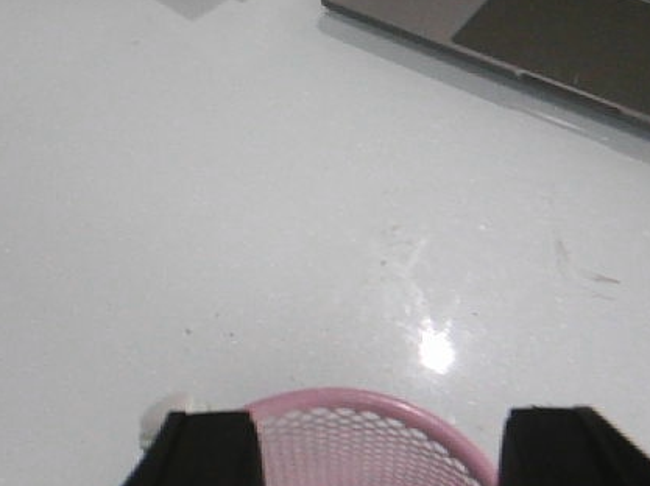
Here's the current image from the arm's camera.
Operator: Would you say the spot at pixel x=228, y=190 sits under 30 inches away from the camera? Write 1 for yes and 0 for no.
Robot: 1
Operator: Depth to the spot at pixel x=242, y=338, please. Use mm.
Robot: The camera sees the spot at pixel x=242, y=338 at a depth of 307 millimetres.
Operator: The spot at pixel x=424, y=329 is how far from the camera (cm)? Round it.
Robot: From the lens, the spot at pixel x=424, y=329 is about 31 centimetres away.
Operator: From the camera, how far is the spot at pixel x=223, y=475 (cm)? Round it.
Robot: The distance from the camera to the spot at pixel x=223, y=475 is 9 centimetres.
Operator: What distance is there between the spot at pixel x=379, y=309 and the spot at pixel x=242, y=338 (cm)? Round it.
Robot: The straight-line distance between the spot at pixel x=379, y=309 and the spot at pixel x=242, y=338 is 6 centimetres.
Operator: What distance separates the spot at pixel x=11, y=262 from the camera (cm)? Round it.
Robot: The distance between the lens and the spot at pixel x=11, y=262 is 34 centimetres.
